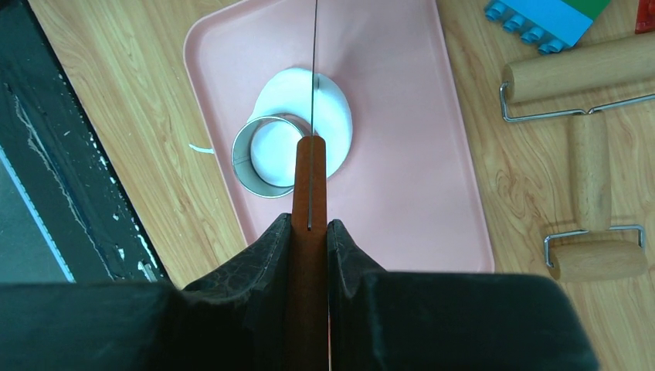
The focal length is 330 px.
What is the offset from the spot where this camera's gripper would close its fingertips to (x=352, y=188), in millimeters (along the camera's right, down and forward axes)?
(32, -14, 158)

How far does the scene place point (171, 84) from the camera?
1.064 feet

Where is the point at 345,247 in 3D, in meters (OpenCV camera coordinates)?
(0.007, 0.020, 0.103)

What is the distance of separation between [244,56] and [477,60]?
0.20 m

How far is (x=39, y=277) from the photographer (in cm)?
41.3

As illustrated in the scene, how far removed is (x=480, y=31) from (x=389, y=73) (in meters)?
0.08

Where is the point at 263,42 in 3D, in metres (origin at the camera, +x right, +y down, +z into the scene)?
(-0.054, -0.127, 0.295)

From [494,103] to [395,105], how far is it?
8.0cm

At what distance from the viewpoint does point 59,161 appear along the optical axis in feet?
1.21

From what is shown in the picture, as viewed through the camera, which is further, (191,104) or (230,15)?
(191,104)

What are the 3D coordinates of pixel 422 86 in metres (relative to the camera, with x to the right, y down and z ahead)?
(0.082, -0.082, 0.277)

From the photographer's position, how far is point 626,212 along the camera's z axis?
26.8cm

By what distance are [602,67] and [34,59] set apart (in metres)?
0.52

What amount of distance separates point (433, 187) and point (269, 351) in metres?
0.26

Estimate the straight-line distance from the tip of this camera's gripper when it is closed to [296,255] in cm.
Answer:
5.1

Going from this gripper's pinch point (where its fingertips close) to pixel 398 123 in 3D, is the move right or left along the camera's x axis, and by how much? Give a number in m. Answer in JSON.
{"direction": "right", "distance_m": 0.071}

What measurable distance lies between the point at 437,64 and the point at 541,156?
0.12 meters

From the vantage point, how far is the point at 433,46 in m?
0.27

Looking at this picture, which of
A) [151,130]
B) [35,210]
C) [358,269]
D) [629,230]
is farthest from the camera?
[35,210]

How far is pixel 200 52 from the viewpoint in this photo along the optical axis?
0.31 meters

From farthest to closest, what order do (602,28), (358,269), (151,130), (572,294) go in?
(151,130) > (572,294) > (602,28) > (358,269)

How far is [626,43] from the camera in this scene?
226 mm

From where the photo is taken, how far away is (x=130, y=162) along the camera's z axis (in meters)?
0.35

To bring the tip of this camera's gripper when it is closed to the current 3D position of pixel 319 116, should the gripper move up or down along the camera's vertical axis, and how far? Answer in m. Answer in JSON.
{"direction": "up", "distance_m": 0.075}

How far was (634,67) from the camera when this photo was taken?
226 mm

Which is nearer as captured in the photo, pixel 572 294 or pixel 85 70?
pixel 572 294

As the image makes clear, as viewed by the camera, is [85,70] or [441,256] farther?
[85,70]
